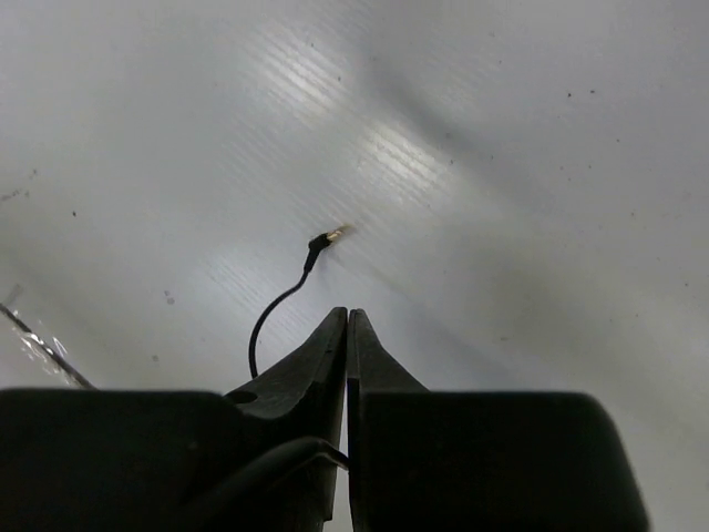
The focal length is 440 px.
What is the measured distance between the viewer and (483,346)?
0.749ft

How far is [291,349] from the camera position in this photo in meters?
0.249

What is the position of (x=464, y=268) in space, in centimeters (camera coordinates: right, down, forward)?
(5.2, 0.3, 22.6)

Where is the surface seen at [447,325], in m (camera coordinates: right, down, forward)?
(0.044, 0.033, 0.231)

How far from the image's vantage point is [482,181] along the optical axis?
0.722ft

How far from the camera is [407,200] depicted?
228mm

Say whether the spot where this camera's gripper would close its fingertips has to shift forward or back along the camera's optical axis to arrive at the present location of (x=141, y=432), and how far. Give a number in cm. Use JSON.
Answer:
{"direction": "back", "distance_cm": 11.7}

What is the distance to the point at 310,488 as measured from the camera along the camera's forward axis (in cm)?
6.5

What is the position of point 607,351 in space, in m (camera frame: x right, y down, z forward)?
(0.122, 0.045, 0.217)

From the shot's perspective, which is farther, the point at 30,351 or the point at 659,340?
the point at 30,351

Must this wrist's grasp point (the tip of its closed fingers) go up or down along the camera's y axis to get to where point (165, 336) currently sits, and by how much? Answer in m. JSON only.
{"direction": "down", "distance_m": 0.026}

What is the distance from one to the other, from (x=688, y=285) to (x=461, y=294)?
0.353 feet

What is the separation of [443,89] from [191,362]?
0.695ft

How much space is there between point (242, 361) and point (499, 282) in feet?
0.501

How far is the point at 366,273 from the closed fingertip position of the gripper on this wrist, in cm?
8.8

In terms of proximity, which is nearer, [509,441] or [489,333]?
[509,441]

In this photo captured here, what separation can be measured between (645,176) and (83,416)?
0.783ft

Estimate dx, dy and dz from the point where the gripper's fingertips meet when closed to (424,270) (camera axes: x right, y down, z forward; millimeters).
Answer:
(38, -15, 81)

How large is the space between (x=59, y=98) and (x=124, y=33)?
0.058m

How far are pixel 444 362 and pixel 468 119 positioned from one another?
0.127m

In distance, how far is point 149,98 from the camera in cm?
24.9

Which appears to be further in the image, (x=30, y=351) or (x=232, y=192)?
(x=30, y=351)

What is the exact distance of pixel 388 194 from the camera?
0.753 ft

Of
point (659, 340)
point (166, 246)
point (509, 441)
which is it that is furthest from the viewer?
point (166, 246)

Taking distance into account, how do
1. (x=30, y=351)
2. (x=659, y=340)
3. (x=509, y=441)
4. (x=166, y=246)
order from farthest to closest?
1. (x=30, y=351)
2. (x=166, y=246)
3. (x=659, y=340)
4. (x=509, y=441)

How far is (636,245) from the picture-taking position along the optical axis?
0.688 ft

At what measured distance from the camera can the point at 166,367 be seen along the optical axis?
0.871ft
